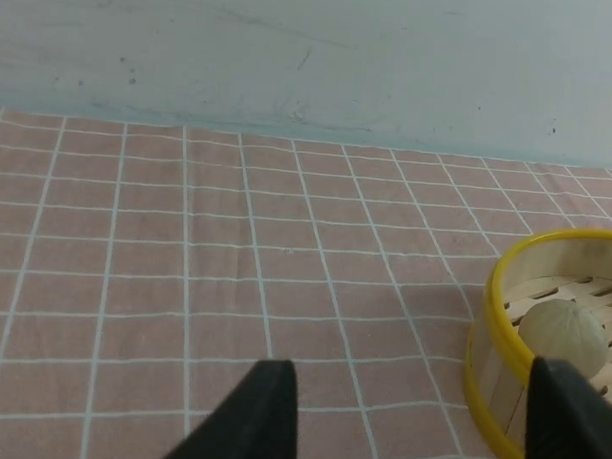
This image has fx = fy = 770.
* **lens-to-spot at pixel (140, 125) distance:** 0.632m
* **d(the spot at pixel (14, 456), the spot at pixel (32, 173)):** 0.239m
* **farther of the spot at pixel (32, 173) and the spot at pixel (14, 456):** The spot at pixel (32, 173)
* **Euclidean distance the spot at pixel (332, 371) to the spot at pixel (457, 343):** 0.089m
